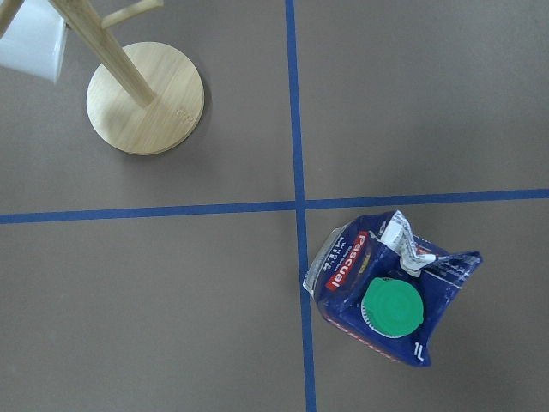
How much is the distance from the milk located at (382, 292) to the surface at (33, 213)?
Options: 38.5 cm | 26.0 cm
-> 38.5 cm
Say the depth of the milk located at (382, 292).
Options: 13.1 cm | 22.4 cm
-> 22.4 cm
how far away is the surface at (318, 87) from the camera in this shot
Options: 44.6 cm | 190.2 cm | 72.4 cm | 117.3 cm
-> 44.6 cm
What's the z-distance of the surface at (216, 57) from the camera?
Options: 97.5 cm | 45.3 cm
-> 45.3 cm
Can you measure the surface at (318, 87) to the surface at (491, 379)?
Options: 55.5 cm | 35.6 cm
-> 35.6 cm
From where this photo was taken, how far away is the surface at (97, 129)?
Options: 13.2 cm | 43.0 cm | 19.5 cm | 29.0 cm
-> 43.0 cm
From this vantage point, how far off is the surface at (33, 213)?
Options: 77.8 cm | 43.2 cm
-> 43.2 cm
